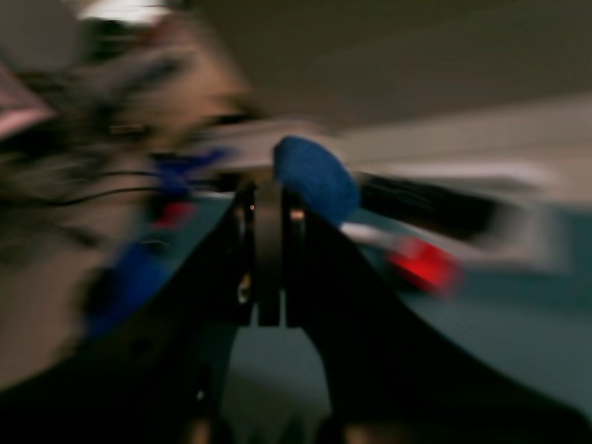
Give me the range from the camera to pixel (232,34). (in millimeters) 389 millimeters
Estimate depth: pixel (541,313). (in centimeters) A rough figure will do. 25 centimeters
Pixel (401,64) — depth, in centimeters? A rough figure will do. 36 centimeters
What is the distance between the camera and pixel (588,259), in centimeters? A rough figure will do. 26 centimeters
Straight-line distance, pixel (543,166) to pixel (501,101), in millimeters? 85 millimeters
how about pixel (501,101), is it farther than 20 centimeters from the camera yes
